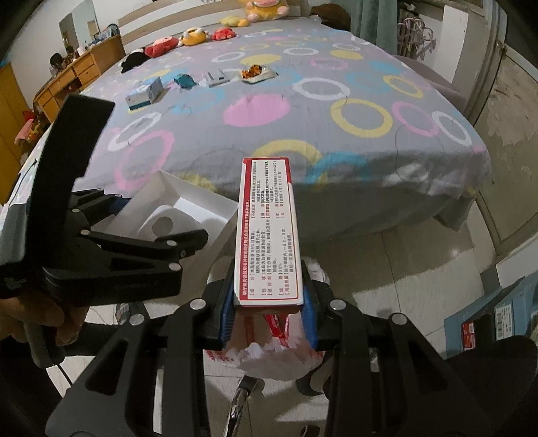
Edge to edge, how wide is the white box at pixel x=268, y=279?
~3.2 centimeters
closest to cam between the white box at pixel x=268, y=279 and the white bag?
the white box
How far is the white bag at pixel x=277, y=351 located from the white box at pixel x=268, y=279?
~32.4 centimeters
